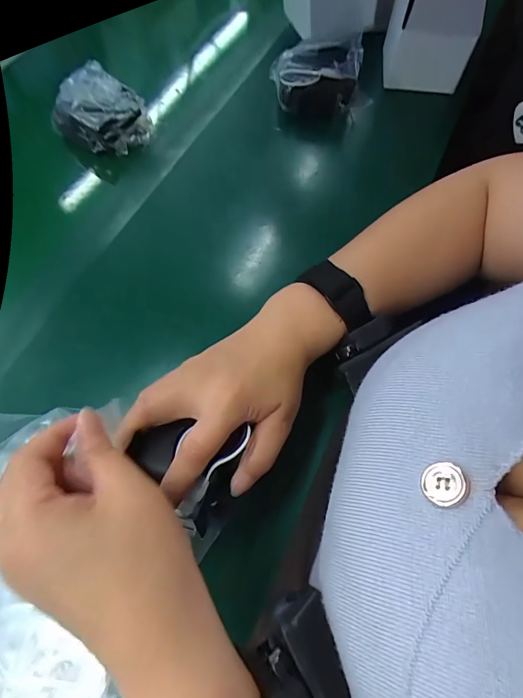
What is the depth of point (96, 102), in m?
0.395
